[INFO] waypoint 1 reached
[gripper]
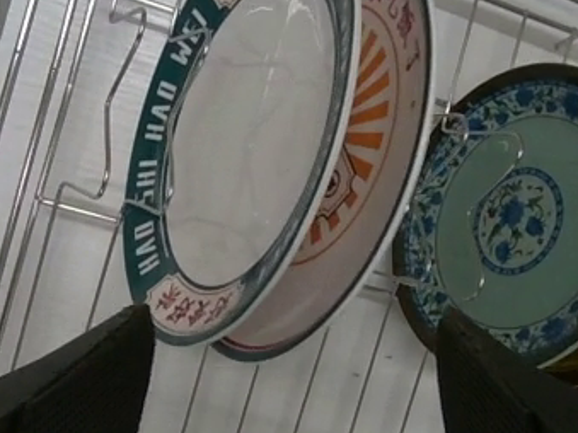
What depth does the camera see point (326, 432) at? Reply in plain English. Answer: It's 0.387 m away.
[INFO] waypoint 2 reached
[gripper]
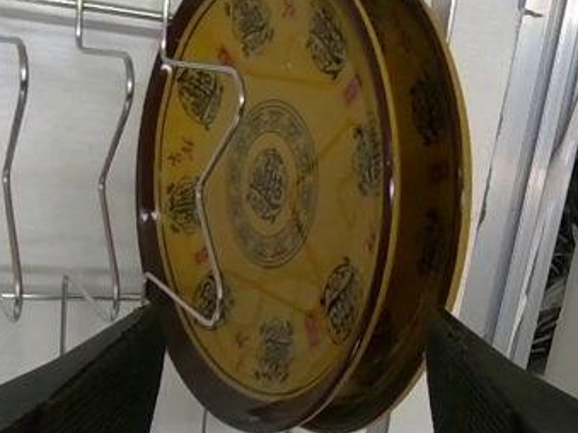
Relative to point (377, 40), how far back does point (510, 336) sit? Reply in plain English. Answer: Something like 0.217 m.
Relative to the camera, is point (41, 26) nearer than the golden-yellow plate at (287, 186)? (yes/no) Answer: No
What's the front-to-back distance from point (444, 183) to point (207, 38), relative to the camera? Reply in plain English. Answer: Around 0.078 m, I think.
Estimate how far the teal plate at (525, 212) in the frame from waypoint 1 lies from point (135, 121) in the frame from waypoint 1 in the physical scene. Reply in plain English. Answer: Looks like 0.206 m.
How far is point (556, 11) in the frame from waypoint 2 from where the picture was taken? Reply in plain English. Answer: Maybe 0.336 m.
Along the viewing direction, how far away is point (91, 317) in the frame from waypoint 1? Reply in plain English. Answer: It's 0.364 m away.
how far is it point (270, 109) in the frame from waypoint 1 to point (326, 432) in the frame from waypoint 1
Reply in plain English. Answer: ~0.210 m
